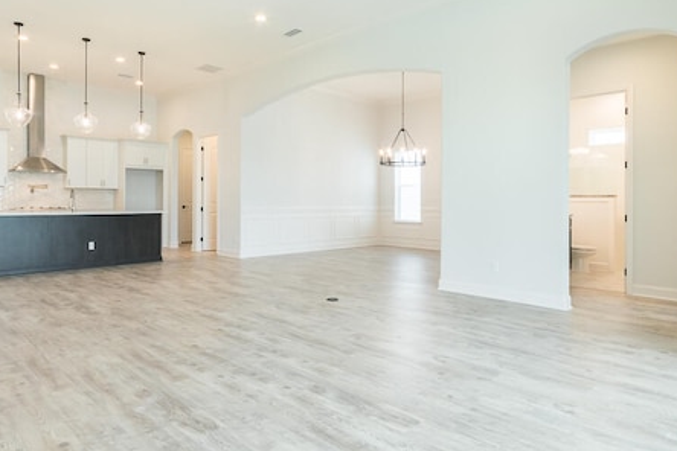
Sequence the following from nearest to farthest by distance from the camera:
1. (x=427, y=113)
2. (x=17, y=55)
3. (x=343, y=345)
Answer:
(x=343, y=345) → (x=17, y=55) → (x=427, y=113)

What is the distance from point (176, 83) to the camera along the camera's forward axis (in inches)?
386

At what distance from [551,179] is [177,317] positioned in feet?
13.3

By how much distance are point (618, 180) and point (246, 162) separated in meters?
6.43

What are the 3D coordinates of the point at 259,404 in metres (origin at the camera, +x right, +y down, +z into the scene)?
(-0.44, 0.99, 2.57)

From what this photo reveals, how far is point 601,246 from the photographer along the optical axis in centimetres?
757

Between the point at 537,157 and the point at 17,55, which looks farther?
the point at 17,55

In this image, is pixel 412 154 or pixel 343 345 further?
pixel 412 154

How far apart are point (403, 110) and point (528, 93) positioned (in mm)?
6268

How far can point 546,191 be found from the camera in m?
4.97

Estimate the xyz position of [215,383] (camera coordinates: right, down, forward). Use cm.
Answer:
(-76, 97, 287)

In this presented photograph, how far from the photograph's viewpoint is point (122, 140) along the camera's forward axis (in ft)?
32.9

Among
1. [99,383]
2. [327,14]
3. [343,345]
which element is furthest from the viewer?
[327,14]

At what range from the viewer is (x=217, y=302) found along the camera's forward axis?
5.13 m

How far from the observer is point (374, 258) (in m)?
9.30

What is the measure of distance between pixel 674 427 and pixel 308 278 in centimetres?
493

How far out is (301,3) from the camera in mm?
5854

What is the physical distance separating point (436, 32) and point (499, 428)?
4.88m

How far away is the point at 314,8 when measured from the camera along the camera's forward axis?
5.99m

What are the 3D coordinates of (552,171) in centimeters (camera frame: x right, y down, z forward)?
(224, -57, 492)

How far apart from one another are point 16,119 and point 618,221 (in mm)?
9227

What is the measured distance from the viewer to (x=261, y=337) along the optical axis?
384 cm

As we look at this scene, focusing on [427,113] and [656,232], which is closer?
[656,232]
